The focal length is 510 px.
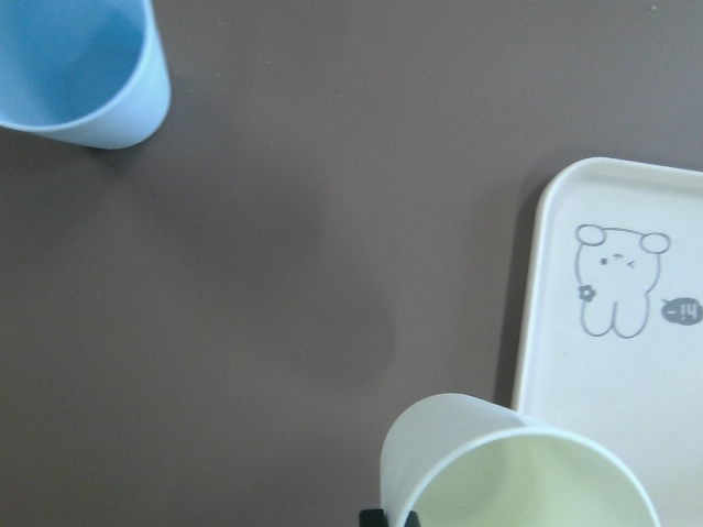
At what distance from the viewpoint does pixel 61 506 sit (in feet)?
0.83

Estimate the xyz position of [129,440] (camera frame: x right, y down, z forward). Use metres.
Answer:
(-0.112, 0.089, 0.257)

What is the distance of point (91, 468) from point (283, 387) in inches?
4.01

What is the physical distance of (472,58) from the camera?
0.28 meters

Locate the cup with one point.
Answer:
(518, 473)

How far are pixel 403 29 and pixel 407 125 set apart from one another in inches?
2.04

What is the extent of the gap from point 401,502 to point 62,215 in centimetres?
21.0

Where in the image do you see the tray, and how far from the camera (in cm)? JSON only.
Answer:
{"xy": [660, 430], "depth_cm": 30.0}

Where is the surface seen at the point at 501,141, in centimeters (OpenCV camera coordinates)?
(8.3, -6.8, 28.5)

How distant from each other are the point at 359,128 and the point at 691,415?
25.8 cm

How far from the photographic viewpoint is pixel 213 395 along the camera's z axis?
263 millimetres

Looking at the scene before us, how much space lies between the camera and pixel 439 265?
28.0cm

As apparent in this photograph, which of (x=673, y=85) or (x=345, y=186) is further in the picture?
(x=673, y=85)

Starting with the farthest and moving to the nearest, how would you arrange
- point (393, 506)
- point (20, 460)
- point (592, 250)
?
point (592, 250)
point (20, 460)
point (393, 506)

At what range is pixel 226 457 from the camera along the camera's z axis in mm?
264

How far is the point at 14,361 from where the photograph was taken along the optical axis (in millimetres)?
249

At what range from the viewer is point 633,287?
29.6 cm

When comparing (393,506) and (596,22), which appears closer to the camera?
(393,506)

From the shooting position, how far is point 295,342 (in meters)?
0.27
